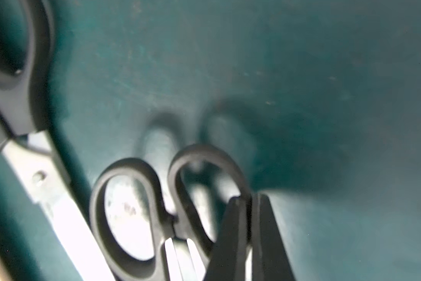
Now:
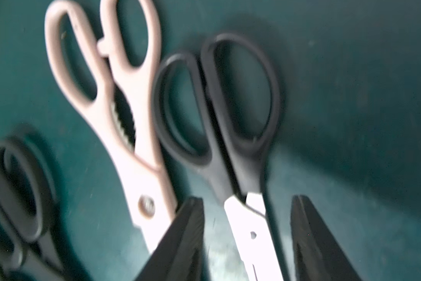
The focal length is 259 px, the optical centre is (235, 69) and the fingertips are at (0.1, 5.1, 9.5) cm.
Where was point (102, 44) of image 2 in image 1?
out of view
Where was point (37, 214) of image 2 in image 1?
out of view
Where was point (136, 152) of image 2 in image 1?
out of view
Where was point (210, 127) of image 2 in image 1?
out of view
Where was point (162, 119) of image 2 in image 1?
out of view
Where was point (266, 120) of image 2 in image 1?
[26, 48]
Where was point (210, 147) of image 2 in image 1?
out of view
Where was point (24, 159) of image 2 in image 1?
out of view
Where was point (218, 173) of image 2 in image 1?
out of view
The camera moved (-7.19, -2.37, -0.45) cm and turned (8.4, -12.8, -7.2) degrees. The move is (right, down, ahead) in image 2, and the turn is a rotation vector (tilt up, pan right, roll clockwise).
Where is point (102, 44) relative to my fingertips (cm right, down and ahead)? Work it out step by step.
Match in image 1: out of view, so can't triangulate
Depth ≈ 15.7 cm
Right of the camera = (x - centre x) × depth / focal length = (102 - 235) × 15.7 / 259 = -8.1 cm
Down from the camera = (y - centre y) × depth / focal length = (44 - 69) × 15.7 / 259 = -1.5 cm
From the fingertips = (right, down, depth) - fingertips = (-8.1, -1.5, 15.7) - (0.1, 5.1, 9.5) = (-8.2, -6.6, 6.2) cm
Would the fingertips close on that exact spot? no
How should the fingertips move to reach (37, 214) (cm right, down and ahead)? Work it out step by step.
Match in image 1: out of view, so can't triangulate
Depth ≈ 16.4 cm
Right of the camera ≈ -12.6 cm
Down from the camera ≈ 8.6 cm
From the fingertips = (right, down, depth) - fingertips = (-12.6, 8.6, 16.4) - (0.1, 5.1, 9.5) = (-12.7, 3.5, 6.9) cm
Would the fingertips close on that exact spot? no
